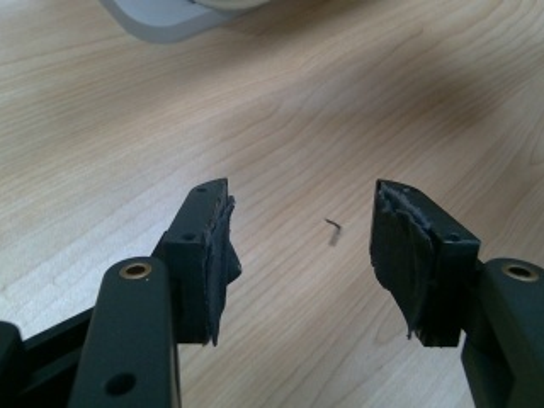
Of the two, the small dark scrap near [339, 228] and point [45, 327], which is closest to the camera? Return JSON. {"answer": "point [45, 327]"}
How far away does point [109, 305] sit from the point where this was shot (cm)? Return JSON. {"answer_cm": 6.2}
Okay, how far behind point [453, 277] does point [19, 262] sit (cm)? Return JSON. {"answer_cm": 6.9}
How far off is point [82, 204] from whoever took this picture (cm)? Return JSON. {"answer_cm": 16.2}
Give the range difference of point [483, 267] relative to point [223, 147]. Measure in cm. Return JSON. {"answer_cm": -12.3}
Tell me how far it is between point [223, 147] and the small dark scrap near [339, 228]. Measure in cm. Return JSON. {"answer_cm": 7.5}
